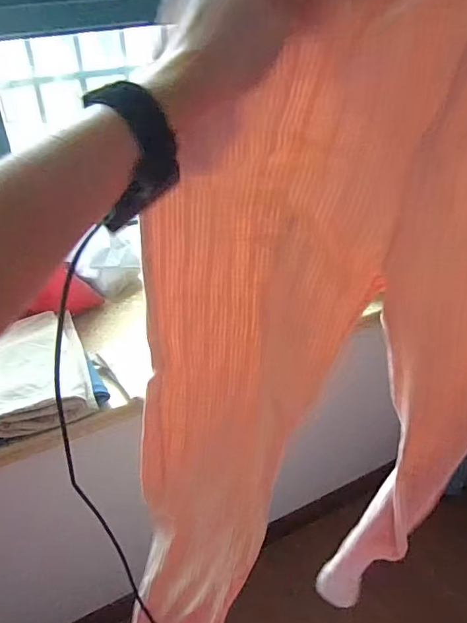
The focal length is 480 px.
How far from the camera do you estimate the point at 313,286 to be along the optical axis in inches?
19.15

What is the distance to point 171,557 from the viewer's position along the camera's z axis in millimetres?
638

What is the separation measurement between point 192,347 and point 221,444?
13.6cm

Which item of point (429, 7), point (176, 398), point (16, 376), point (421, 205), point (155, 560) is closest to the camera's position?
point (429, 7)

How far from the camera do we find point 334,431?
4.572 ft

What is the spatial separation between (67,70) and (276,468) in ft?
3.882

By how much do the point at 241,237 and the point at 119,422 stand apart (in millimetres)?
458

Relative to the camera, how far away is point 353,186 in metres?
0.447

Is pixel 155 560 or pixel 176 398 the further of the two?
pixel 155 560

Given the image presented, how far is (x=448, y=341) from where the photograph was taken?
0.460 metres

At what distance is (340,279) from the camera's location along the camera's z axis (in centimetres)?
48.4

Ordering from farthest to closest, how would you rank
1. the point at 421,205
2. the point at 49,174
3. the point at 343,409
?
the point at 343,409 → the point at 421,205 → the point at 49,174

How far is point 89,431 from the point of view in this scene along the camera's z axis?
2.481 feet

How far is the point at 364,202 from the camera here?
0.451 meters

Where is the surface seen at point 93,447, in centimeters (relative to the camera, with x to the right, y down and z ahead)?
(-23.2, 22.8, 76.8)

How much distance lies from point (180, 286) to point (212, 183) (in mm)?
106

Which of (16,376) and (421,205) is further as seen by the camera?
(16,376)

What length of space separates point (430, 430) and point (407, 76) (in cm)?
32.9

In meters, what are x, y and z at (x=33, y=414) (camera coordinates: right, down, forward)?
(-0.308, 0.160, 0.709)

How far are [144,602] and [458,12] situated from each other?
72.8 cm

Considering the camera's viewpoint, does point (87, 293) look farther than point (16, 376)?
Yes

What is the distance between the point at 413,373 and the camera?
48.6 cm

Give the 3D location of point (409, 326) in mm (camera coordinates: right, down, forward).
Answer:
(163, 17, 471)
